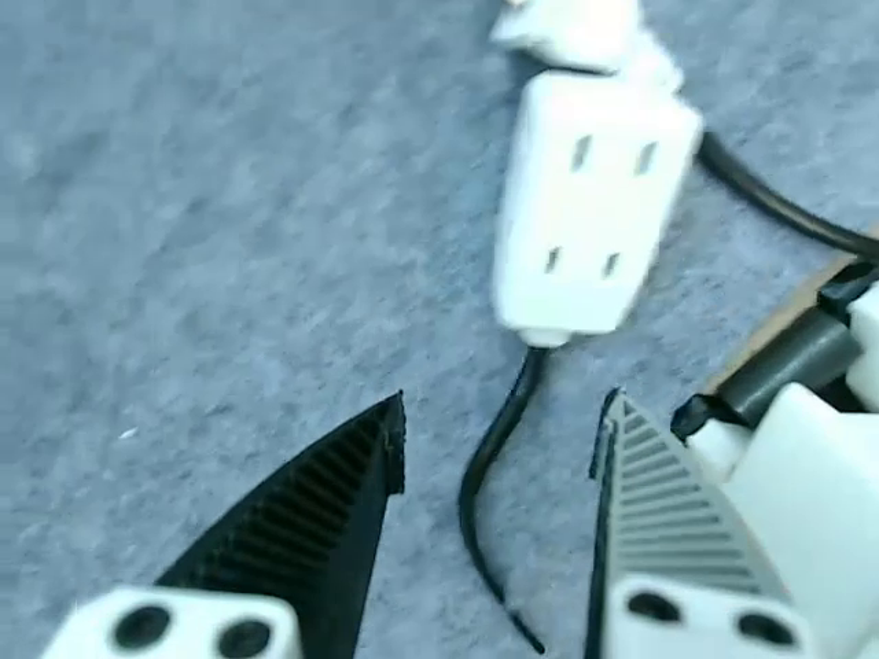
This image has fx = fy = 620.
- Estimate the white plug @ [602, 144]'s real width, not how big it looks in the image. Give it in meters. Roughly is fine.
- Probably around 0.03 meters.
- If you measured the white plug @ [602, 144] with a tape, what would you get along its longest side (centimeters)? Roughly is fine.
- Maybe 6 centimeters.
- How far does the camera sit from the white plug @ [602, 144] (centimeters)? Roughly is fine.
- Roughly 12 centimeters from the viewpoint.
